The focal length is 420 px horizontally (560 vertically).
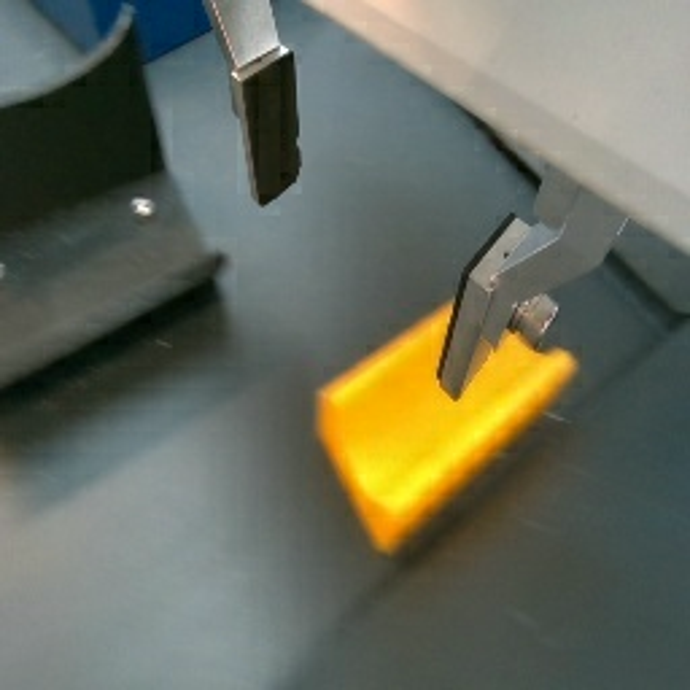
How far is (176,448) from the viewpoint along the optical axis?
18.4 cm

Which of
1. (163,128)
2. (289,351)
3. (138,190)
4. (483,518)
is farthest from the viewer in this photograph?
(163,128)

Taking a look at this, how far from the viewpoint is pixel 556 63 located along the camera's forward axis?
2.53 inches

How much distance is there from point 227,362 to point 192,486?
4.8 centimetres

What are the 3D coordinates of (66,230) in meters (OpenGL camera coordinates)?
(-0.148, 0.047, -0.228)

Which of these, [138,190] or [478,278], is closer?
[478,278]

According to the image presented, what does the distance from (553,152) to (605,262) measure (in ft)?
0.71

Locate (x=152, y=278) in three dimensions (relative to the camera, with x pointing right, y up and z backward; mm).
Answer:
(-96, 26, -217)

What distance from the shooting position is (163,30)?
1.043 feet

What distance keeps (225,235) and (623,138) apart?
212mm

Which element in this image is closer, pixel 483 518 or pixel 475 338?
pixel 475 338

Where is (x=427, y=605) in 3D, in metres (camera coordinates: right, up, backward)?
(0.030, -0.066, -0.141)

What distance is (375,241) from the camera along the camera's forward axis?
9.75 inches

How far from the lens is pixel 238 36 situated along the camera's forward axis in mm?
126

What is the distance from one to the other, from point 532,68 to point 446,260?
0.590 ft

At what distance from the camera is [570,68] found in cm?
6.3

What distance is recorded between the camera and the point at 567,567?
0.435ft

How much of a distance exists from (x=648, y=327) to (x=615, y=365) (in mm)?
32

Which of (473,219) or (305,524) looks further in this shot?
(473,219)

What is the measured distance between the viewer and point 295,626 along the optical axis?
0.16 metres

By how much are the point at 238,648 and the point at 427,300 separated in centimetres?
15.3

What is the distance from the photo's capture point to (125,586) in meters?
0.16

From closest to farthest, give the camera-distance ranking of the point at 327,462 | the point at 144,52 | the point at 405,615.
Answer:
the point at 405,615, the point at 327,462, the point at 144,52
